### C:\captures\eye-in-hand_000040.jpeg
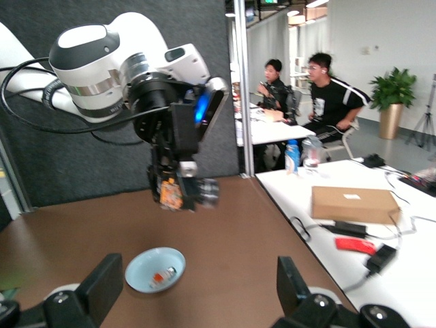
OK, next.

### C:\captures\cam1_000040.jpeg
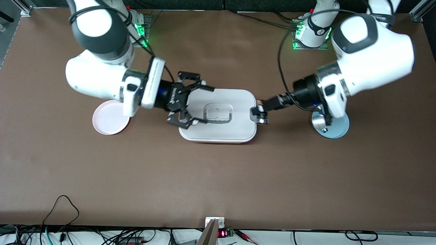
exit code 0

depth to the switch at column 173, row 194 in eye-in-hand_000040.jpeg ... 371 millimeters.
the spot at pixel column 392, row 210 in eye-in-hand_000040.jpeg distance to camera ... 938 millimeters.
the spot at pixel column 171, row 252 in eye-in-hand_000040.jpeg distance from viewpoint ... 890 millimeters.
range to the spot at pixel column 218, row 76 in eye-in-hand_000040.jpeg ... 1328 millimeters.
